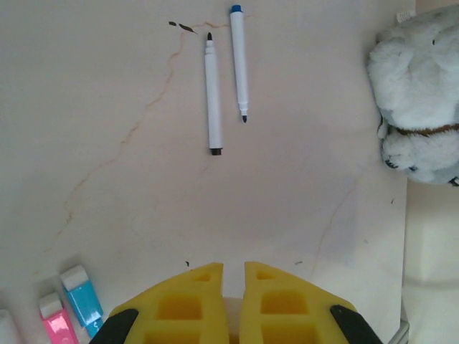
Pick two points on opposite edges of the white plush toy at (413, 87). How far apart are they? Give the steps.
True size: about 23.0 cm
Edge pixels: (413, 16), (413, 179)
Size in the image = 179 - 16 = 163 px
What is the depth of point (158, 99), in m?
0.184
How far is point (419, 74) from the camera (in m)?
0.350
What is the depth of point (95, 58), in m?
0.158
